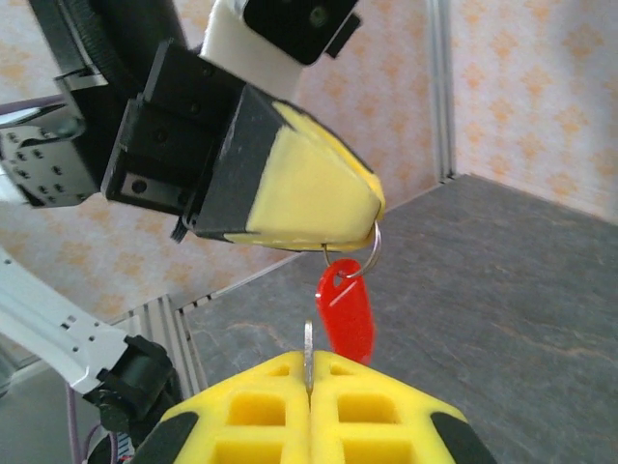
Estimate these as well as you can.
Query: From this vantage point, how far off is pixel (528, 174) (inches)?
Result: Somewhere near 30.1 inches.
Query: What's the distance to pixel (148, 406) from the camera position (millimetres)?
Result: It's roughly 424 millimetres from the lens.
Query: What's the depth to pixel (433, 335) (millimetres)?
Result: Close to 532 millimetres.
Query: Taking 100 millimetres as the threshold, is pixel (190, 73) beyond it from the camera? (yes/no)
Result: Yes.
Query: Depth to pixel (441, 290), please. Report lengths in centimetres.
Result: I'd say 60.3 centimetres.
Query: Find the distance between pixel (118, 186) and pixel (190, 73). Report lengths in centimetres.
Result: Roughly 5.3 centimetres.
